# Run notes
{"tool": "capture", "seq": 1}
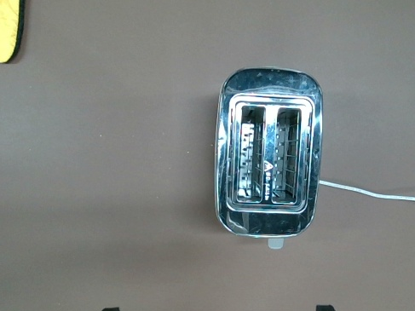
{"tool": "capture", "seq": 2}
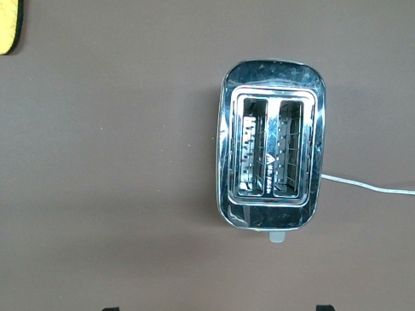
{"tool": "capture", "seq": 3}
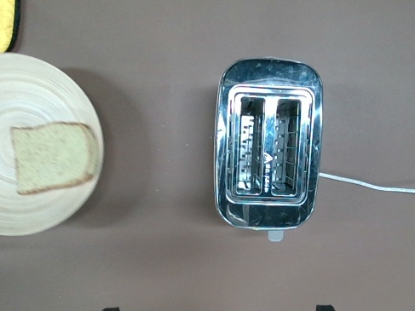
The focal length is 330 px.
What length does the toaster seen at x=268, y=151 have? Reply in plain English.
around 25 centimeters
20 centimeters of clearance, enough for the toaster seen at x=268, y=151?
yes
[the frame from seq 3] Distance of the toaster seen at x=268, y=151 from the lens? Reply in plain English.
I'd estimate 48 centimeters.
